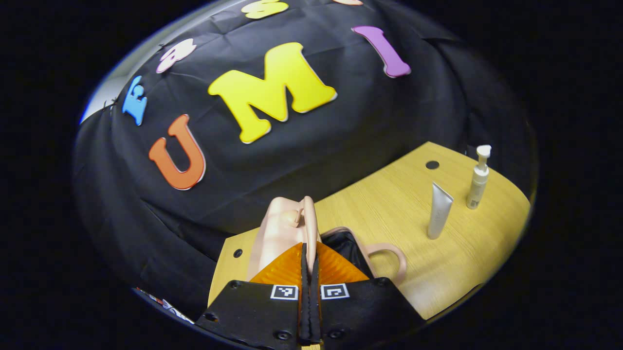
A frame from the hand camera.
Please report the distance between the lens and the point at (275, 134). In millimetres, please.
454
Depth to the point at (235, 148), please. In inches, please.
18.2
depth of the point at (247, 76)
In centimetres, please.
35.4
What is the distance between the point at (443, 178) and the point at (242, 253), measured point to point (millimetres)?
772
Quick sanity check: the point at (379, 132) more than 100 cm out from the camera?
no
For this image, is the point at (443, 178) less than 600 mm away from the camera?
yes
